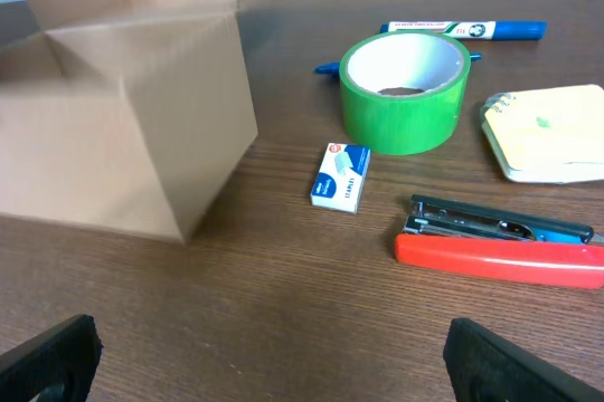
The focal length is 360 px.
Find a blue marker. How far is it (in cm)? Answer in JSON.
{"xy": [489, 29], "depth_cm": 32.6}
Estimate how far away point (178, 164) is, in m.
0.23
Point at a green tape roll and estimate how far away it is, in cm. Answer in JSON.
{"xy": [402, 124], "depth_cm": 25.2}
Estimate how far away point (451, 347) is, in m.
0.09
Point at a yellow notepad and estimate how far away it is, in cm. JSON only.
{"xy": [558, 130], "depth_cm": 23.7}
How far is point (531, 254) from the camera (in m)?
0.19
